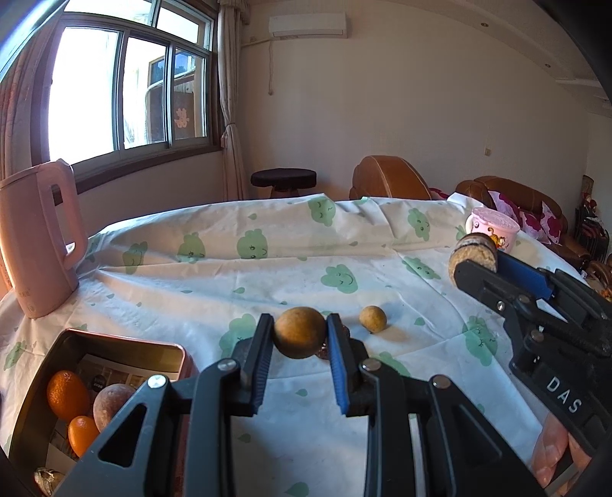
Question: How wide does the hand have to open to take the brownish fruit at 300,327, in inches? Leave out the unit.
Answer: 0.9

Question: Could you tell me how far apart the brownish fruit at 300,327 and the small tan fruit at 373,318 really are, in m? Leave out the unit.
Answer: 0.123

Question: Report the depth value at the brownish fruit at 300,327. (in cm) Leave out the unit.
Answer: 10.3

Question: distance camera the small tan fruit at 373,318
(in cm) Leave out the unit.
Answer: 20.4

